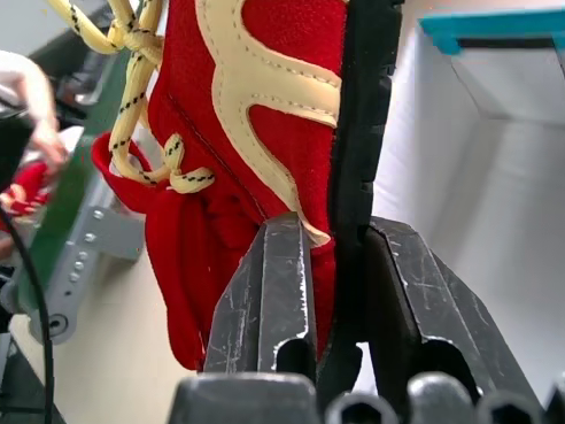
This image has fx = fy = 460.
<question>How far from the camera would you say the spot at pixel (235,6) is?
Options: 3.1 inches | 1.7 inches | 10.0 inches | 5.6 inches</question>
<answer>3.1 inches</answer>
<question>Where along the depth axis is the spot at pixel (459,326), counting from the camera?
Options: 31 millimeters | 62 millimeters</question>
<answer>62 millimeters</answer>
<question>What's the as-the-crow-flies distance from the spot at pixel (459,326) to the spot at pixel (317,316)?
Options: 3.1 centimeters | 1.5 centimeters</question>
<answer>3.1 centimeters</answer>
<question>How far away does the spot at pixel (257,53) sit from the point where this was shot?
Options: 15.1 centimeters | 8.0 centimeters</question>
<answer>8.0 centimeters</answer>
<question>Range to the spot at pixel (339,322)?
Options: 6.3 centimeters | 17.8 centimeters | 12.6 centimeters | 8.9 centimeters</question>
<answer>8.9 centimeters</answer>
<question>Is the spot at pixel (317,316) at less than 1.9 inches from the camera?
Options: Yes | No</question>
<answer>No</answer>
